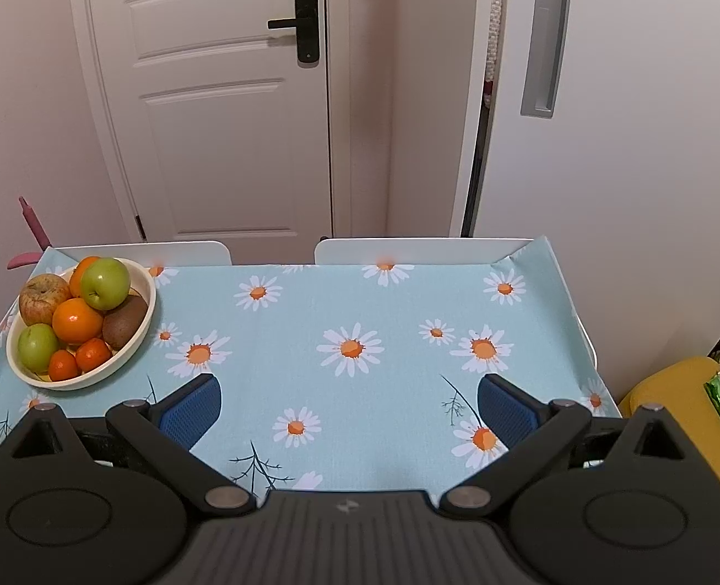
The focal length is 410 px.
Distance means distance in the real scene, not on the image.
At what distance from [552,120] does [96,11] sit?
1.347 m

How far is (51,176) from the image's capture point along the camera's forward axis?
3.098 ft

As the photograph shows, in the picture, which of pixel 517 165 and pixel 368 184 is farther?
pixel 368 184

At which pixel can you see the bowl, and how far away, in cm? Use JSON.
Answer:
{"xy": [142, 328], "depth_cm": 36.9}

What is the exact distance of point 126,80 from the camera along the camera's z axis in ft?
3.481

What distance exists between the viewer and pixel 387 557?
0.046 meters

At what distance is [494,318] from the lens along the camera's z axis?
43.8 centimetres

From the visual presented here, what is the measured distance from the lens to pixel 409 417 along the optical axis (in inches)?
13.74

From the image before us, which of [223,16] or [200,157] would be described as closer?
[223,16]

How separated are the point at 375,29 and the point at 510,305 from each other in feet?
3.201

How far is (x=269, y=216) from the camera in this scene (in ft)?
4.802

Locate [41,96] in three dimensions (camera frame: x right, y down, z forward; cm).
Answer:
(-92.1, -56.4, 82.1)

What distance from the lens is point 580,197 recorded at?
52.3 centimetres

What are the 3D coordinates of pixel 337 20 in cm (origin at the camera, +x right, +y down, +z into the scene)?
(-5.9, -78.5, 99.9)

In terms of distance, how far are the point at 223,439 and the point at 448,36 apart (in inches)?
22.00

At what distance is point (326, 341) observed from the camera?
1.355ft

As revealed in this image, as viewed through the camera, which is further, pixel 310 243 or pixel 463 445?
pixel 310 243

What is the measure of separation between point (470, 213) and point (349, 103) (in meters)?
0.813
